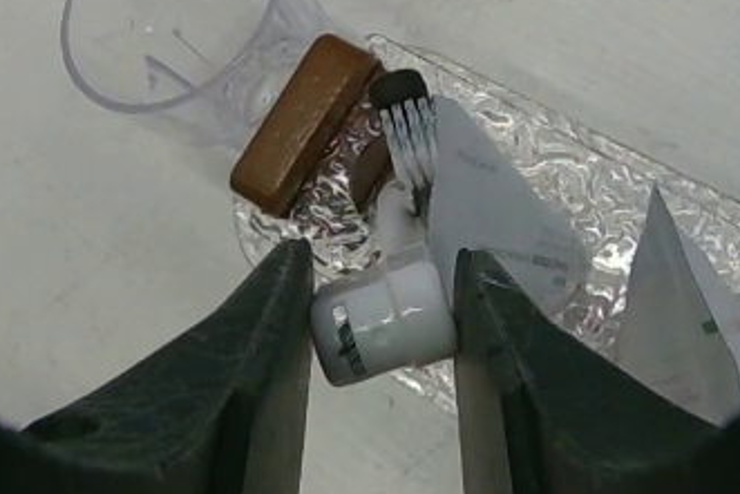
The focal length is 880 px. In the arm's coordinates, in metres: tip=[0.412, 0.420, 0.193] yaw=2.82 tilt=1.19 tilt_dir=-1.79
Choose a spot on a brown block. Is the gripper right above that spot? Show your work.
Brown block: pixel (331, 74)
Spot straight below the gripper: (512, 362)
Gap right in the picture ≈ -0.043 m
Gap up in the picture ≈ 0.082 m
Picture right, in the arm's axes = (cos(yaw), sin(yaw)) = (cos(2.82), sin(2.82)) = (-0.949, 0.316)
Picture up, in the arm's axes = (-sin(yaw), cos(yaw)) = (-0.316, -0.949)
Move = gap right * picture right + gap up * picture up = -0.043 * (-0.949, 0.316) + 0.082 * (-0.316, -0.949) = (0.015, -0.091) m
Target = tip + move = (0.412, 0.420) + (0.015, -0.091) = (0.427, 0.329) m
Length of the move = sqrt(0.015^2 + (-0.091)^2) = 0.092 m
Lined up (within 0.02 m)? 0.092 >= 0.02, so no
